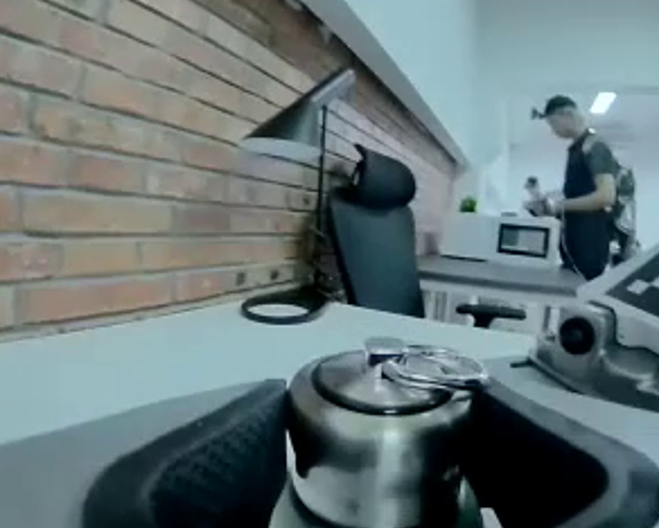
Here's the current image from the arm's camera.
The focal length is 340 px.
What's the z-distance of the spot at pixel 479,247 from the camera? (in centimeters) 180.1 cm, roughly.
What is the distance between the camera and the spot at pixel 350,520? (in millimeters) About 86 mm from the camera.
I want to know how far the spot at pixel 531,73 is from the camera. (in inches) Approximately 88.1 in.
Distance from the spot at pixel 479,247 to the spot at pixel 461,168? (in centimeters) About 98.0 cm, straight-line.
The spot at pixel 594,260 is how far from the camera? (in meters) Estimated at 1.502 m.
